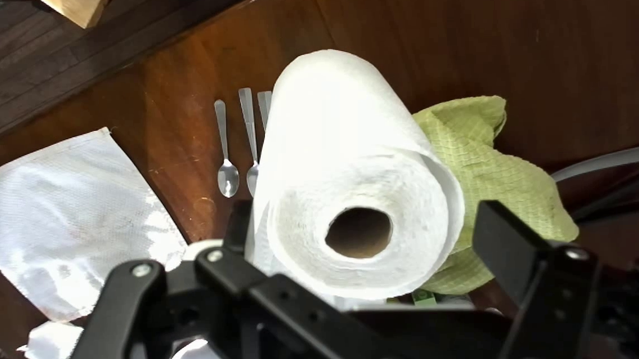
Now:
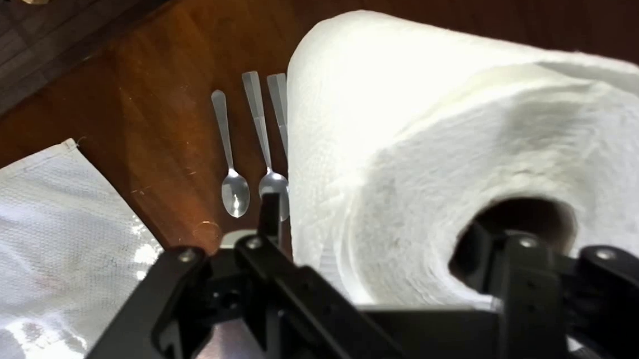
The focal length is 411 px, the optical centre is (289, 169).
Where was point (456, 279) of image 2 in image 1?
[329, 247]
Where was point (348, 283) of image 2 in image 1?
[272, 244]
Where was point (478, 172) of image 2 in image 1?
[339, 192]
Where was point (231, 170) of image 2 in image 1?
[226, 160]
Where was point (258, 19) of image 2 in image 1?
[253, 49]
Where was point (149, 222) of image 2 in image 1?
[160, 195]
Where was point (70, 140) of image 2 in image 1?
[105, 128]
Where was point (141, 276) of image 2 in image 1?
[151, 235]
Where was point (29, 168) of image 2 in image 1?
[73, 147]
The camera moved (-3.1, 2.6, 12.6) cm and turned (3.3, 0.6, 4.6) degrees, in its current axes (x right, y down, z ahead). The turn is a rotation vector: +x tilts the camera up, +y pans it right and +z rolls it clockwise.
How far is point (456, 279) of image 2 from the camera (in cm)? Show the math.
Match in image 1: (329, 247)
Lens distortion: small
Without the rotation = (329, 247) rotated by (-3.3, -0.6, -4.6) degrees = (332, 268)
Parallax in x = 332 - 456 = -124 px
Pixels from centre = 332 - 289 = 43 px
Depth = (focal length * move right - pixels from centre * move ahead) / parallax = (411 * (-3.1) - 43 * 12.6) / (-124) = (-1274.1 - 541.8) / (-124) = -1815.9 / (-124) = 14.6 cm
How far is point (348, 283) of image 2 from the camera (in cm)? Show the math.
Match in image 1: (272, 244)
Lens distortion: small
Without the rotation = (272, 244) rotated by (-3.3, -0.6, -4.6) degrees = (275, 270)
Parallax in x = 275 - 348 = -73 px
Pixels from centre = 275 - 289 = -14 px
Depth = (focal length * move right - pixels from centre * move ahead) / parallax = (411 * (-3.1) - (-14) * 12.6) / (-73) = (-1274.1 - (-176.4)) / (-73) = -1097.7 / (-73) = 15.0 cm
